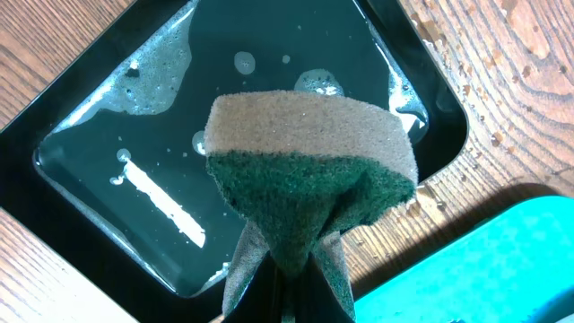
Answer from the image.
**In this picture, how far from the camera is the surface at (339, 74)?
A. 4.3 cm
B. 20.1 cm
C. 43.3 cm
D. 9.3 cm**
B

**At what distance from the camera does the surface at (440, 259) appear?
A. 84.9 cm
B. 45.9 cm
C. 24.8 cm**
C

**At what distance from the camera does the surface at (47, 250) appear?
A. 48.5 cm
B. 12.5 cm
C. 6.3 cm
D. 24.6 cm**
D

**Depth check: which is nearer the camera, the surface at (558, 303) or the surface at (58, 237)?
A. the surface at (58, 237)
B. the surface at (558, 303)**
A

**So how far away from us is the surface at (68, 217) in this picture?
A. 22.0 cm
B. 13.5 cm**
A

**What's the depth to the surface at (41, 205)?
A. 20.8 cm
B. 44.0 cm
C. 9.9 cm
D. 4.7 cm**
A

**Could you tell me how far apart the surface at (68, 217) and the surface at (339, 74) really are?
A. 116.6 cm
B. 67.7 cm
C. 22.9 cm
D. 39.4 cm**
C

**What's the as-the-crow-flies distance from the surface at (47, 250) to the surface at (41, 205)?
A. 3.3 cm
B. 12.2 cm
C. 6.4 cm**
C

